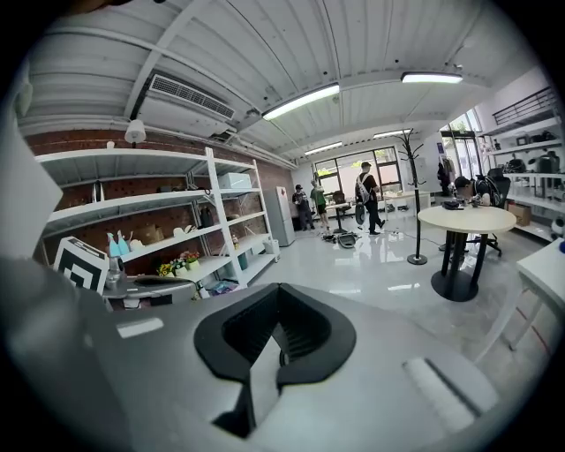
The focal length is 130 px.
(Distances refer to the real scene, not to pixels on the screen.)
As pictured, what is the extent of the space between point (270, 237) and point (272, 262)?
1.723 ft

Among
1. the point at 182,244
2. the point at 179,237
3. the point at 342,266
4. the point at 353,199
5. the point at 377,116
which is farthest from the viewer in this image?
the point at 353,199

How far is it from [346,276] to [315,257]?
81.8cm

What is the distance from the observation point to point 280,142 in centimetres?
356.0

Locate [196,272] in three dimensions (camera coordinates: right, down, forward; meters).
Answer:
(-0.897, 0.518, 1.226)

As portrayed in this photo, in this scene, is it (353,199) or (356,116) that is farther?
(353,199)

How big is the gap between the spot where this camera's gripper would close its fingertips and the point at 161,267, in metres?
1.576

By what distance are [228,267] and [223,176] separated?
133.6cm

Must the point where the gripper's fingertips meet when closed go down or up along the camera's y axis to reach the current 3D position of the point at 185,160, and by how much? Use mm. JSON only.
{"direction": "up", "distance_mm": 764}

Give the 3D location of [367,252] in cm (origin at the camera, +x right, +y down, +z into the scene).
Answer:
(146.3, 48.8, 201.3)

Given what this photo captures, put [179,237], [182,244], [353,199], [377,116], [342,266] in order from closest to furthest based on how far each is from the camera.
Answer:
[179,237] → [182,244] → [342,266] → [377,116] → [353,199]

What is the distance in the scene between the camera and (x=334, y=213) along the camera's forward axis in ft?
17.852

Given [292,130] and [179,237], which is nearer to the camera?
[179,237]

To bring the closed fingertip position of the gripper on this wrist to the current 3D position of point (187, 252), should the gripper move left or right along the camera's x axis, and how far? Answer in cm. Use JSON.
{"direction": "left", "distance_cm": 112.7}

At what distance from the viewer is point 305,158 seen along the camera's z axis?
5141 millimetres

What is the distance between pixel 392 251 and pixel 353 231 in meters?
1.467

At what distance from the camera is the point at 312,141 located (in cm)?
341.2

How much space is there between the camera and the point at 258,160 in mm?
3582

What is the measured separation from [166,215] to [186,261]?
682 millimetres

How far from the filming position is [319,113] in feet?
7.738

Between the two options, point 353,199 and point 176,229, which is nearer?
point 176,229

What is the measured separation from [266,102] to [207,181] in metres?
1.671

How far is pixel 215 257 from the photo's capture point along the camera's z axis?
164.5 cm

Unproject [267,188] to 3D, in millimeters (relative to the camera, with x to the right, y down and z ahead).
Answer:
(-420, -1018, 3809)

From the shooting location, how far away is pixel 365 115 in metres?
2.402

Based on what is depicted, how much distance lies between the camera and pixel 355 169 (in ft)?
14.904

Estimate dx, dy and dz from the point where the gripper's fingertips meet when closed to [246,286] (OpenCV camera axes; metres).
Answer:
(-0.463, 0.803, 1.574)
